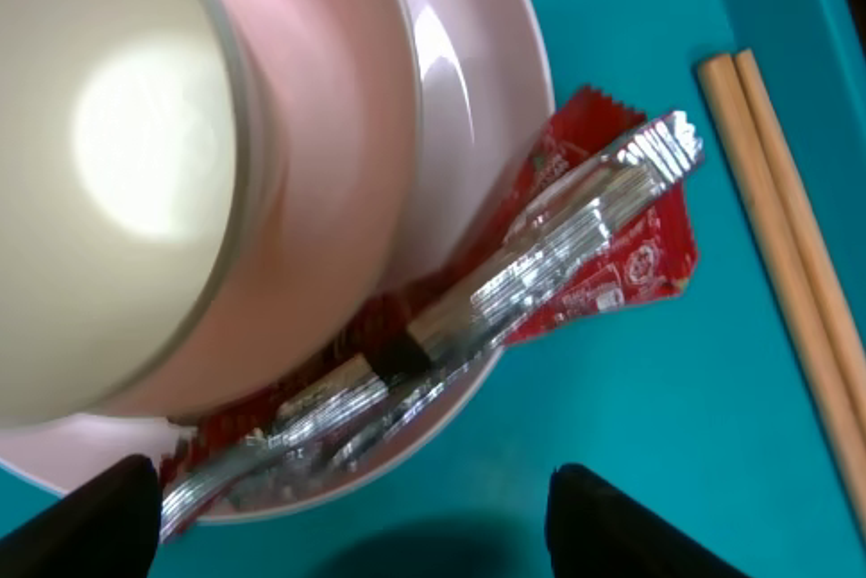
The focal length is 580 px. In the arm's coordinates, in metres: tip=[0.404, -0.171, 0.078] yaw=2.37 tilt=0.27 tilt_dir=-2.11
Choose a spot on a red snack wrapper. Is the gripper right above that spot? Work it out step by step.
Red snack wrapper: pixel (637, 272)
Going straight down, the gripper lands at: (359, 419)
Offset right in the image: about 0.059 m
Offset up in the image: about 0.030 m
Image right, in the arm's axes = (cos(yaw), sin(yaw)) = (cos(2.37), sin(2.37)) = (-0.717, 0.697)
Image up, in the arm's axes = (-sin(yaw), cos(yaw)) = (-0.697, -0.717)
Move = offset right * image right + offset up * image up = 0.059 * (-0.717, 0.697) + 0.030 * (-0.697, -0.717) = (-0.063, 0.020) m
Goal = tip + move = (0.404, -0.171) + (-0.063, 0.020) = (0.341, -0.151) m
Length of the move = sqrt((-0.063)^2 + 0.020^2) = 0.066 m
Lined up (within 0.02 m)? 0.066 >= 0.02, so no
